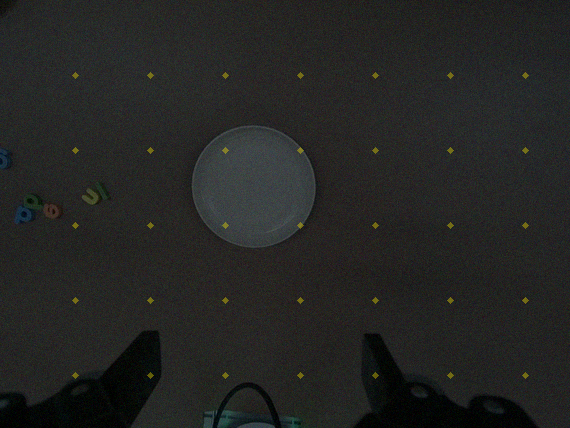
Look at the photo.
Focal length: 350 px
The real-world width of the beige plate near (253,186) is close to 19.9 cm.
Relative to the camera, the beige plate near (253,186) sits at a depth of 57.3 cm.
